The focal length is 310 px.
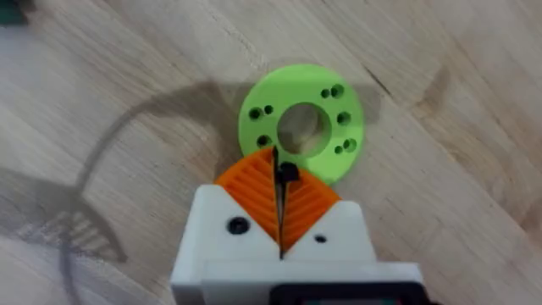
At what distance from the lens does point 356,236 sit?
0.377 feet

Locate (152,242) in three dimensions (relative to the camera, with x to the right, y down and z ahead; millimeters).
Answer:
(-87, 67, 219)

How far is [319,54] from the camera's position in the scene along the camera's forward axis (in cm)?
22.2

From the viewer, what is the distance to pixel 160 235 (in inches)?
8.64

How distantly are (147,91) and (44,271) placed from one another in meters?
0.14

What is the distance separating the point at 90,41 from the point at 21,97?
55 millimetres

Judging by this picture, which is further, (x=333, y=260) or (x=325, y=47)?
(x=325, y=47)

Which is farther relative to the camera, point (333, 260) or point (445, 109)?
point (445, 109)

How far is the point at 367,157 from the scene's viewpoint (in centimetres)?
23.8

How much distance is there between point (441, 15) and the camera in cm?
23.4

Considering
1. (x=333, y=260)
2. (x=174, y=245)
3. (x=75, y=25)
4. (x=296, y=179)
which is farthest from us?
(x=174, y=245)

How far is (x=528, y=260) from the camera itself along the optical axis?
27.6 cm

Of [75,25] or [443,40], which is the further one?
[443,40]

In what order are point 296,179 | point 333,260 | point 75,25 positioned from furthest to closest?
point 75,25, point 296,179, point 333,260

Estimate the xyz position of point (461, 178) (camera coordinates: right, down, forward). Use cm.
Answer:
(15.3, 2.5, 25.5)

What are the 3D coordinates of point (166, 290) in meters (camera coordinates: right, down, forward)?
(-0.079, 0.104, 0.225)

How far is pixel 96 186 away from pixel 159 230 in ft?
0.17

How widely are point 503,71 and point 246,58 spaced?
0.677 feet

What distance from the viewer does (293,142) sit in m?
0.23

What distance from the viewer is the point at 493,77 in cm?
24.8

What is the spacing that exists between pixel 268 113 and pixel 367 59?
85 millimetres

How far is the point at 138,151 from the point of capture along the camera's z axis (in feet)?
0.69

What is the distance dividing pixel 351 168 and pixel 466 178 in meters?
0.10
